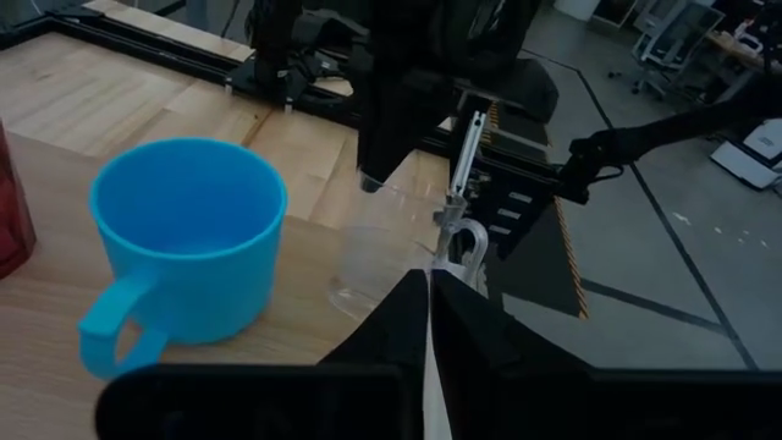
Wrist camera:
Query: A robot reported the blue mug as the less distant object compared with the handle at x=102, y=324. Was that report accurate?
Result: No
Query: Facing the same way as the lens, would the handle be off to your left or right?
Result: Left
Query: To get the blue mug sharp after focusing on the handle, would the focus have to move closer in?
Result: No
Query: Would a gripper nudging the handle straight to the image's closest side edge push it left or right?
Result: Left
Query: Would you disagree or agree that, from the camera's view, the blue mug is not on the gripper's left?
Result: Disagree
